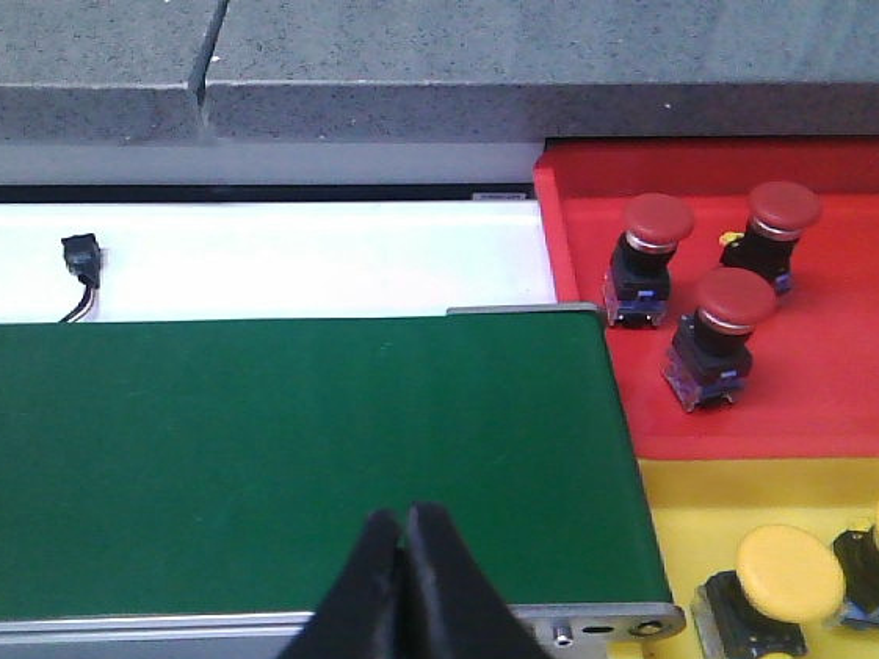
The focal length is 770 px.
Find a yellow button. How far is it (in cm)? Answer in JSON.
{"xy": [790, 575], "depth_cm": 28.5}
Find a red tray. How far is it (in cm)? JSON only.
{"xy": [824, 395], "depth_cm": 42.8}
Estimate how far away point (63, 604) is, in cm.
29.0
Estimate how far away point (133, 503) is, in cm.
31.7
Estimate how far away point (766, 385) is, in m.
0.433
